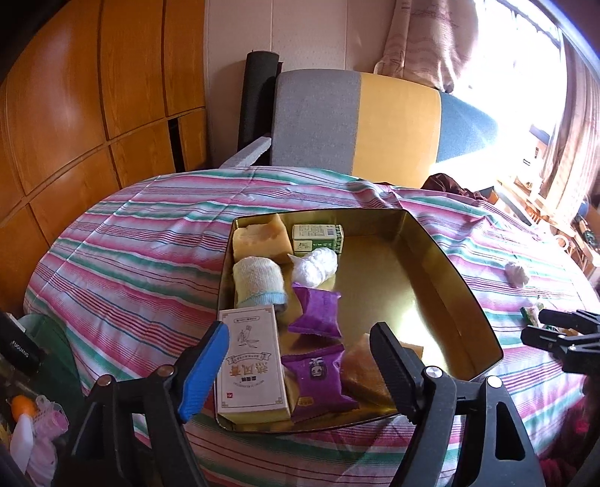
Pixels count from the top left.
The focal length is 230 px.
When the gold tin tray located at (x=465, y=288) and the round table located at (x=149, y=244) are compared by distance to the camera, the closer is the gold tin tray.
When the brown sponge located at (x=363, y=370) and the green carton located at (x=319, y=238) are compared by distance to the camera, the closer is the brown sponge.
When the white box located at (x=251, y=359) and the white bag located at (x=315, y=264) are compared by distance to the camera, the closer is the white box.
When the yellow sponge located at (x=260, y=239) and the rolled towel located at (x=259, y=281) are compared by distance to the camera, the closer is the rolled towel.
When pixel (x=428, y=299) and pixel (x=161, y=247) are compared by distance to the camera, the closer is pixel (x=428, y=299).
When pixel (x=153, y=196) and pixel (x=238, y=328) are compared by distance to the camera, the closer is pixel (x=238, y=328).
